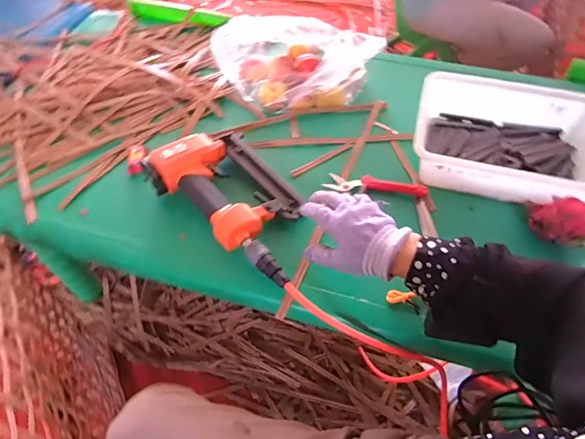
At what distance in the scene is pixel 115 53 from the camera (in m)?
0.843

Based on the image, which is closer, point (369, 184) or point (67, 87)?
point (369, 184)

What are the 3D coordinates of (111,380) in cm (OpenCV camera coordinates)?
(-37.3, 33.2, 87.1)

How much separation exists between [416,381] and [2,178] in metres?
0.867

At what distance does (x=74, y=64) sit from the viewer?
830 millimetres

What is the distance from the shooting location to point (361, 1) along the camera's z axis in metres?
2.049

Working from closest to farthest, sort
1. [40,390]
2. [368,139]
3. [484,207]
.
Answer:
1. [40,390]
2. [484,207]
3. [368,139]

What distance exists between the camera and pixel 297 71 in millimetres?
738

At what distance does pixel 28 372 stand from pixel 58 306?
225 mm

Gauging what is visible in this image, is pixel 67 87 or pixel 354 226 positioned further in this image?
pixel 67 87

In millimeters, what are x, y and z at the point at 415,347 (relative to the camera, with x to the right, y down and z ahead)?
(151, 156, 508)

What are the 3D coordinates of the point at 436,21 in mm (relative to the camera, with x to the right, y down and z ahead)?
(461, -630, 1318)

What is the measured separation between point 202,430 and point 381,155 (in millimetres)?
473

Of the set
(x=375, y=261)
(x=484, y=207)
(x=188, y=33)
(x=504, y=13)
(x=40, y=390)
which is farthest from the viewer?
(x=504, y=13)

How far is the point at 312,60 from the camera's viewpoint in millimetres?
759

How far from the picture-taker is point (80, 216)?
0.624m

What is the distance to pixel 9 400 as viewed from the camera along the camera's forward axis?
446 mm

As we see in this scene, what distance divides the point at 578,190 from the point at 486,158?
0.152m

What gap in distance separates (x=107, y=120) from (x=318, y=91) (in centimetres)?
37.2

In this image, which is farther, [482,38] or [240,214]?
[482,38]

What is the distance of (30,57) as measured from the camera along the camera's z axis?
2.808 feet

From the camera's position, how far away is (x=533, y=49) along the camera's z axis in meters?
1.245

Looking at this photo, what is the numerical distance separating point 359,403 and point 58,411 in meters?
0.581
